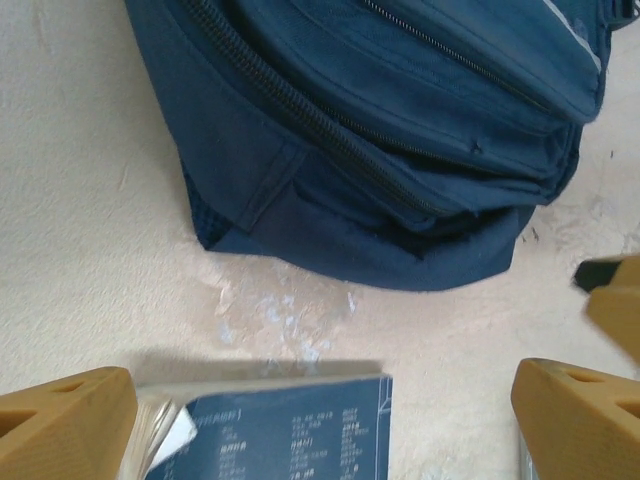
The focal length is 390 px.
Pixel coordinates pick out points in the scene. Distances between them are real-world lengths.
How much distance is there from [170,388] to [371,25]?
0.535 ft

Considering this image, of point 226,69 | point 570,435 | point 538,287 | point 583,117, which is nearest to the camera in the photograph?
point 570,435

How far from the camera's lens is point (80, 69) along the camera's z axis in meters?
0.155

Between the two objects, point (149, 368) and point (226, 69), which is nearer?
point (226, 69)

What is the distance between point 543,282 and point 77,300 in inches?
12.32

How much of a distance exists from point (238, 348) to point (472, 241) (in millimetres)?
115

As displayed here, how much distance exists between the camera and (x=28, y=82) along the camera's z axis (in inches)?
5.75

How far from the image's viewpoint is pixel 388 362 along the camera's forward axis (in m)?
0.221

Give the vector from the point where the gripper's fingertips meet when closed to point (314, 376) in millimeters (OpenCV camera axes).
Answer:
(-2, 36, 103)

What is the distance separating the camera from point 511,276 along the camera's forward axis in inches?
11.20

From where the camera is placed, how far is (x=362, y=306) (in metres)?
0.215

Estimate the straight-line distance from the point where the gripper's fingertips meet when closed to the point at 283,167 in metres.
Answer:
0.064

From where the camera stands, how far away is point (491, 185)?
0.581 ft

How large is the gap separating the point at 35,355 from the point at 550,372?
0.163 m

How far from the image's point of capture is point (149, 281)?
0.531ft

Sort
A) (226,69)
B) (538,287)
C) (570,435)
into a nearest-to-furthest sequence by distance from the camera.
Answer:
(570,435) < (226,69) < (538,287)

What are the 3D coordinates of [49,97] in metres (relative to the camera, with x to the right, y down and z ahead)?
(-0.103, -0.054, 0.149)

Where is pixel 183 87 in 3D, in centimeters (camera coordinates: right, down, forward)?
(-4.2, -4.7, 12.2)

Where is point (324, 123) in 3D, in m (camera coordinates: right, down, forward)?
(0.003, -0.033, 0.114)

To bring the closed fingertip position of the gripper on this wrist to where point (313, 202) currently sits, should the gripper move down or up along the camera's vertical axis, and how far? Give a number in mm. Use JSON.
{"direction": "up", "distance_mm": 46}

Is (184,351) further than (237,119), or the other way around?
(184,351)

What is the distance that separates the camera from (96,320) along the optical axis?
0.495 ft

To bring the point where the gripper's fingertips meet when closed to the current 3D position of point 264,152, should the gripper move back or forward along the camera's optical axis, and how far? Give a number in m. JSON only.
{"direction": "forward", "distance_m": 0.027}

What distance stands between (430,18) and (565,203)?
25.1cm

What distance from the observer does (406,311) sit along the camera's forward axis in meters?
0.231

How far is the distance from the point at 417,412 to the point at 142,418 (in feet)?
0.521

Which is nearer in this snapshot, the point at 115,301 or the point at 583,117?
the point at 115,301
